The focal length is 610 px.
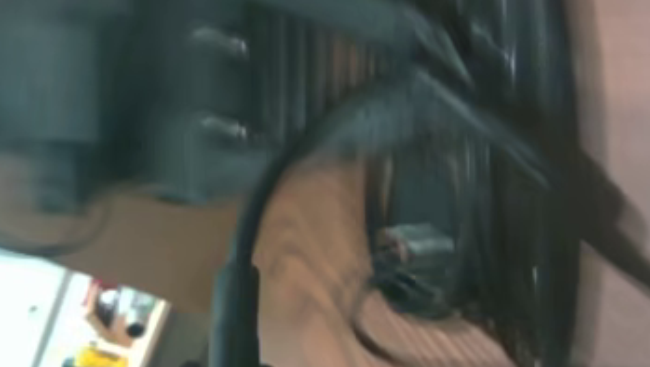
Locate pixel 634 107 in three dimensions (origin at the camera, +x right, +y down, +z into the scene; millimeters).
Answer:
(150, -38, 323)

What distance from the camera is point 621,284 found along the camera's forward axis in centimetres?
29.3

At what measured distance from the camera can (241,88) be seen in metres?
0.14

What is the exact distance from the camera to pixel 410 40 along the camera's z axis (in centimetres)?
13.9

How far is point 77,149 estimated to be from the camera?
0.13 m

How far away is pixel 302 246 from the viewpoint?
2.199 ft

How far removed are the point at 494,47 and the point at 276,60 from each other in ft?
0.16

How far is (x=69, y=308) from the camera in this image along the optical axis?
227.1 cm

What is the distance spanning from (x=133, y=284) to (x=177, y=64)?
2.646 ft

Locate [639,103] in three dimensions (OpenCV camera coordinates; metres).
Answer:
(0.151, -0.039, 0.320)

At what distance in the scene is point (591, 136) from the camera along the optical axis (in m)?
0.34

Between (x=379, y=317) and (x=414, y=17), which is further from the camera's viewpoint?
(x=379, y=317)

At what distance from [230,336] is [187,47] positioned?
7.9 cm

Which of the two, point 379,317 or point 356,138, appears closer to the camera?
point 356,138

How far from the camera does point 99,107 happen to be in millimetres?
129

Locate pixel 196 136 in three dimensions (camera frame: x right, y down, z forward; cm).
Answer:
(-3.1, -1.1, 14.3)

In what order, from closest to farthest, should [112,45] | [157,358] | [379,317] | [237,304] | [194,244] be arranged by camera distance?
1. [237,304]
2. [112,45]
3. [379,317]
4. [194,244]
5. [157,358]

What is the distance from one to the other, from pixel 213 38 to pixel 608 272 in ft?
0.78

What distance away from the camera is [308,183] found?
73.1 centimetres

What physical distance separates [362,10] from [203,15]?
0.04m

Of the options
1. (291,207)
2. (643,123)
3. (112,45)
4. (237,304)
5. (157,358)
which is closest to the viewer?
(237,304)

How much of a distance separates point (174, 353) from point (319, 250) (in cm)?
166.5

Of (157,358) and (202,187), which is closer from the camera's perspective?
(202,187)
